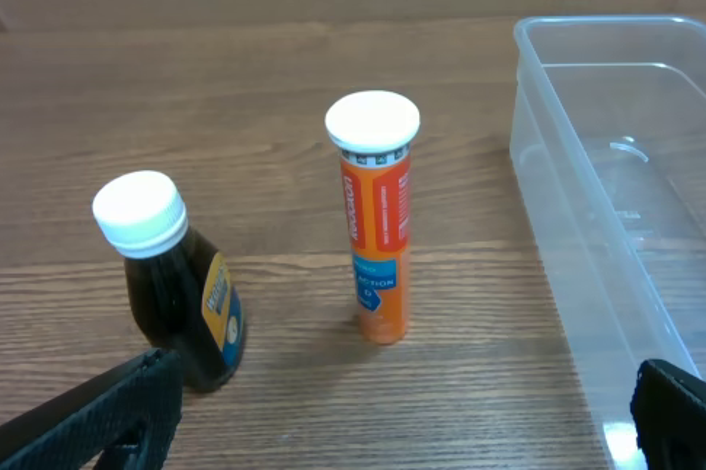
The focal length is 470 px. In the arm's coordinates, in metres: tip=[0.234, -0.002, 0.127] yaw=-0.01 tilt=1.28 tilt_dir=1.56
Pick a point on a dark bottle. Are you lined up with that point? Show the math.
Dark bottle: at (187, 307)
Going straight down, the gripper lands: below the image
Offset right in the image ~ -0.090 m
Offset up in the image ~ 0.068 m
Image right, in the arm's axes = (cos(yaw), sin(yaw)) = (cos(-0.01), sin(-0.01)) = (1.000, -0.010)
Image up, in the arm's axes = (-sin(yaw), cos(yaw)) = (0.010, 1.000)
Move = offset right * image right + offset up * image up = -0.090 * (1.000, -0.010) + 0.068 * (0.010, 1.000) = (-0.089, 0.069) m
New position = tip + move = (0.234, -0.002) + (-0.089, 0.069) = (0.145, 0.067) m
Distance to move = sqrt((-0.089)**2 + 0.069**2) = 0.113 m
Lined up (within 0.02 m)? 0.113 >= 0.02, so no
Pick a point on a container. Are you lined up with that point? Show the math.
Container: at (697, 285)
Going straight down, the gripper lands: below the image
Offset right in the image ~ 0.177 m
Offset up in the image ~ 0.129 m
Image right, in the arm's axes = (cos(yaw), sin(yaw)) = (cos(-0.01), sin(-0.01)) = (1.000, -0.010)
Image up, in the arm's axes = (-sin(yaw), cos(yaw)) = (0.010, 1.000)
Move = offset right * image right + offset up * image up = 0.177 * (1.000, -0.010) + 0.129 * (0.010, 1.000) = (0.178, 0.127) m
New position = tip + move = (0.234, -0.002) + (0.178, 0.127) = (0.412, 0.125) m
Distance to move = sqrt(0.178**2 + 0.127**2) = 0.219 m
Lined up (within 0.02 m)? 0.219 >= 0.02, so no
